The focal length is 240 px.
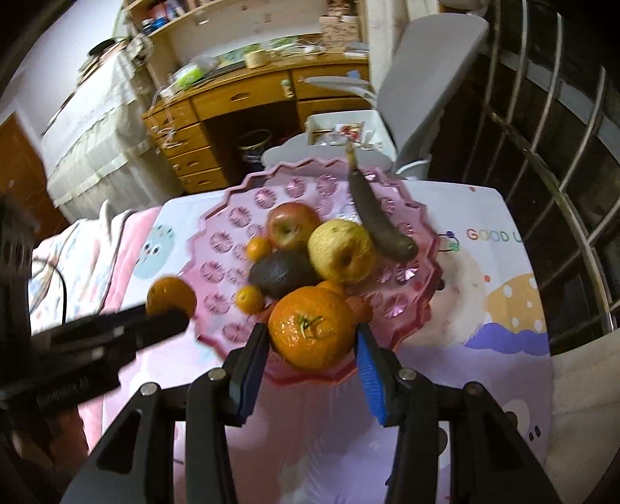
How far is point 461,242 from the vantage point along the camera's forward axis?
28.2 centimetres

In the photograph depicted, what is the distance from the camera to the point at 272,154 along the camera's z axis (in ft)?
1.304

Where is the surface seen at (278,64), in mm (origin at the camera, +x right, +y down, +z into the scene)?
(-140, -875, 740)

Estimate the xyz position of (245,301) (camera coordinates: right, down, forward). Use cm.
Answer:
(-6.5, 3.5, 22.9)

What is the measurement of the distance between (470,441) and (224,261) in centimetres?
28.8

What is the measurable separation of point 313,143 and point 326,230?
0.571 metres

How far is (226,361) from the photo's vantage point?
8.9 centimetres

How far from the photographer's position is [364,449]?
7.24 inches

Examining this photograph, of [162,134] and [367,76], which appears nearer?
[367,76]

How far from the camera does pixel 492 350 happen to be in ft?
0.673

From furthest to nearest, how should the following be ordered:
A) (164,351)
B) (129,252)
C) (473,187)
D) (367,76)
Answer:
(367,76) > (129,252) > (473,187) > (164,351)

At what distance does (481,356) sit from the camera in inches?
8.12

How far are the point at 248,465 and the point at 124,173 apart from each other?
5.240ft

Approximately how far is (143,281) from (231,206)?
216 mm

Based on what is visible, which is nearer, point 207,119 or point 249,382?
point 249,382

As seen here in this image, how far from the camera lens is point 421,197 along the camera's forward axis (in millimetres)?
332

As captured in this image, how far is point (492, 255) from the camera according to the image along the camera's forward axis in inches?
10.36

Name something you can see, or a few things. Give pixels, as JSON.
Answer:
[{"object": "pink glass fruit bowl", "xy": [232, 217]}]
